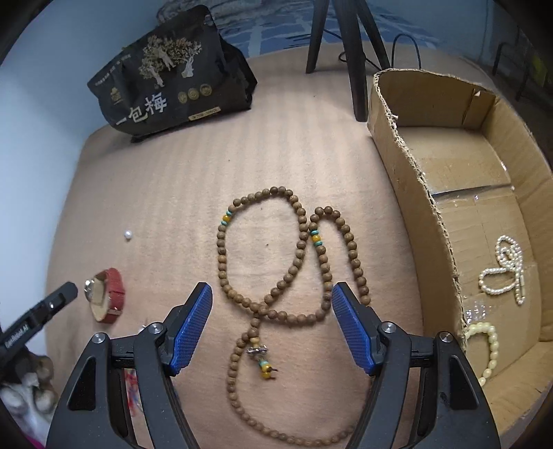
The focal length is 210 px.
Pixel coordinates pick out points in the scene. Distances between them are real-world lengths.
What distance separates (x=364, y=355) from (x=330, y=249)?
3.38 inches

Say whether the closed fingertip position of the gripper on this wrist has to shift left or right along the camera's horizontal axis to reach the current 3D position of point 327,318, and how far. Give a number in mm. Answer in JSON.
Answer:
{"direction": "right", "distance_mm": 35}

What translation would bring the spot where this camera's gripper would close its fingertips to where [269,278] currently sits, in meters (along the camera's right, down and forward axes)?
(-0.003, -0.002, 0.018)

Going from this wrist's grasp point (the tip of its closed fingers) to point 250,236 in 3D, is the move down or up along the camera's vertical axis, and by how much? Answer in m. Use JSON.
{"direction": "up", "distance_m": 0.031}

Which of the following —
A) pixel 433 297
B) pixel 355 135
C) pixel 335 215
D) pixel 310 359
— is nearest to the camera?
pixel 433 297

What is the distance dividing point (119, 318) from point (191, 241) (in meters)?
0.125

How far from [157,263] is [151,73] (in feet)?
0.759

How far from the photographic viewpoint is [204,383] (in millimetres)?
127

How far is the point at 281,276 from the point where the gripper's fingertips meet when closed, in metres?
0.018

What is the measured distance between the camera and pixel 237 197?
18.1 centimetres

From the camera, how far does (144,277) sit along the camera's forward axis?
6.93 inches

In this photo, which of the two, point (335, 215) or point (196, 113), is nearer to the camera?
point (335, 215)

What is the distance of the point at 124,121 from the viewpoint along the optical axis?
239mm

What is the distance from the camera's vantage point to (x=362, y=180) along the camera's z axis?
6.15 inches

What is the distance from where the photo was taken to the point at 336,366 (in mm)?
112

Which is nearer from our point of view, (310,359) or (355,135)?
(310,359)

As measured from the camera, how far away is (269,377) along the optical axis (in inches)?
4.69

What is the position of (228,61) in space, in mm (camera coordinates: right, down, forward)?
(-47, -182, 174)

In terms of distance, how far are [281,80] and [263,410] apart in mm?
360

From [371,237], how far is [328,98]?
17.0 cm

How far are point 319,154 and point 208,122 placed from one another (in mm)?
156

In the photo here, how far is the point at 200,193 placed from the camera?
0.194 meters

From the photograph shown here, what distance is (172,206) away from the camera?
0.653ft

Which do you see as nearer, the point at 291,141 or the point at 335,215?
the point at 335,215

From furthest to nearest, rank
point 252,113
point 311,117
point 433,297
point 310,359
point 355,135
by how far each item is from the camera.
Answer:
point 252,113 > point 311,117 > point 355,135 > point 310,359 > point 433,297

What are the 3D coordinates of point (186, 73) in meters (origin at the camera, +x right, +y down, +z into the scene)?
(-0.099, -0.182, 0.183)

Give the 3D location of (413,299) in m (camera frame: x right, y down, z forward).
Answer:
(0.095, 0.047, 0.113)
